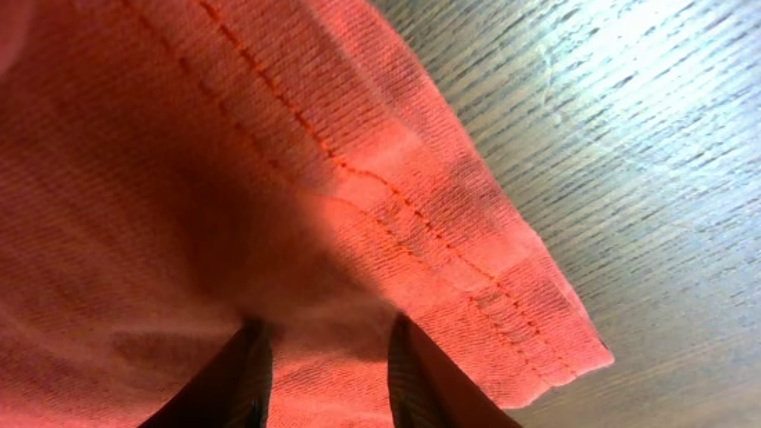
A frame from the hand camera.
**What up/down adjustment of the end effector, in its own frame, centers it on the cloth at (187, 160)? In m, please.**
0.045 metres up

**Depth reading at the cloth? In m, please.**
Approximately 0.068 metres

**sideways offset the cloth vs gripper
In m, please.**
0.021 metres left

